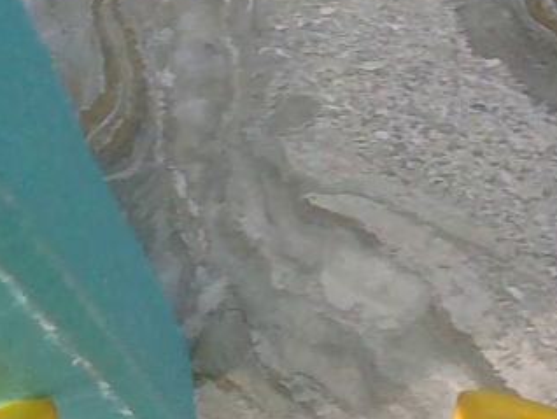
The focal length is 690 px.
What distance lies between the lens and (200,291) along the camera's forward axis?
16.6 cm

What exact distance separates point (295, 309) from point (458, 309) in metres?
0.036

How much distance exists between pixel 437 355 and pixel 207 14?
114 mm

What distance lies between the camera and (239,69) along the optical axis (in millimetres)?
187

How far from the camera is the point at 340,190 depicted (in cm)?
16.7

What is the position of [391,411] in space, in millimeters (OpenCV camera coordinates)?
(23, 42, 146)

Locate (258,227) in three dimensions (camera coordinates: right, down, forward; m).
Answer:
(-0.005, 0.004, 0.168)

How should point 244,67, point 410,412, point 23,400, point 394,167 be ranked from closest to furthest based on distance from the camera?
1. point 23,400
2. point 410,412
3. point 394,167
4. point 244,67

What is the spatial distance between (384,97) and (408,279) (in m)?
0.048

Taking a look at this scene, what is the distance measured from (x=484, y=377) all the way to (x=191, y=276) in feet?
0.230

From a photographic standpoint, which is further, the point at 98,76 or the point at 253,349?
the point at 98,76

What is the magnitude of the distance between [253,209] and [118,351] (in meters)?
0.078

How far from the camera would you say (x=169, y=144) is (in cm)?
18.3

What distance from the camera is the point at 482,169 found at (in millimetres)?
161

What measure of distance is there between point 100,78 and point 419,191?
9.8cm

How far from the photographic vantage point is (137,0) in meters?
0.205

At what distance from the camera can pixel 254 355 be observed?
15.7 centimetres

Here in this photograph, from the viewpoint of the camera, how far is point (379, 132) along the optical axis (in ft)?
0.559

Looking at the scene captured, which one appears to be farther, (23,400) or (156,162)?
(156,162)

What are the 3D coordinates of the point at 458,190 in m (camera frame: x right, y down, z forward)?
(0.042, -0.005, 0.161)

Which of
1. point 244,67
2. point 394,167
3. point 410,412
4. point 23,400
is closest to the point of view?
point 23,400

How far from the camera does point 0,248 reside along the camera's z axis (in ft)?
0.225
